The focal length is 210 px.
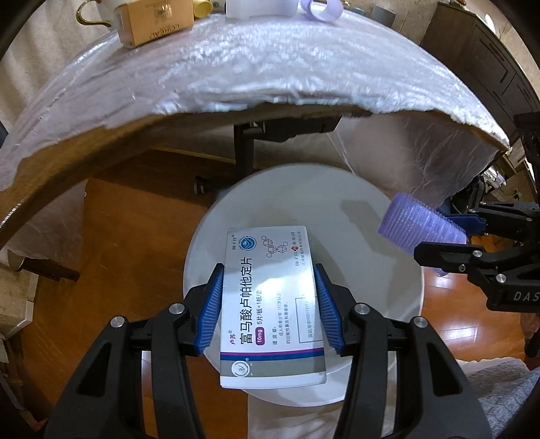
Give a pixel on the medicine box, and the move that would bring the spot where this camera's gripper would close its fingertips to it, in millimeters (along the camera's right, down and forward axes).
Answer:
(271, 304), offset (2, 6, -35)

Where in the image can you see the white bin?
(387, 270)

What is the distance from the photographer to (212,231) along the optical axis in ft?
0.64

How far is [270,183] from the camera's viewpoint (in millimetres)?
226

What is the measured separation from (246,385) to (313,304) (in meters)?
0.05

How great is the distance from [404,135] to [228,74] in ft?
1.78

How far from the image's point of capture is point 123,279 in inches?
31.45

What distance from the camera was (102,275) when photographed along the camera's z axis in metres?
0.78

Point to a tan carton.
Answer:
(154, 22)

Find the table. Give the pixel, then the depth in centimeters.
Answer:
(236, 68), 7.0 centimeters

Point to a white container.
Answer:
(260, 6)

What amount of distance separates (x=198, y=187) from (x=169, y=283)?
1.548 ft

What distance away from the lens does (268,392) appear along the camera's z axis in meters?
0.14

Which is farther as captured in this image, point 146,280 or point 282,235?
point 146,280

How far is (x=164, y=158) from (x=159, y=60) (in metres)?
1.15

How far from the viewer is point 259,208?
223 mm

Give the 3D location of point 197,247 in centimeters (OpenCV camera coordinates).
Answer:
(-6.4, 2.5, 18.2)

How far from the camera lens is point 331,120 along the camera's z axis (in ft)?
0.58

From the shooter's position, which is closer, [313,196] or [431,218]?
[431,218]

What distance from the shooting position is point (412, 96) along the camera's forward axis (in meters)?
0.08

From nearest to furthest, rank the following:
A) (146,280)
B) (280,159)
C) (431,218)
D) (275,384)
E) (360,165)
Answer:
1. (275,384)
2. (431,218)
3. (360,165)
4. (280,159)
5. (146,280)

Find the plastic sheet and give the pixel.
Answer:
[303,74]

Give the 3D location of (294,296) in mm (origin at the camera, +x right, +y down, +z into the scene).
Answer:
(13, 38, 98)
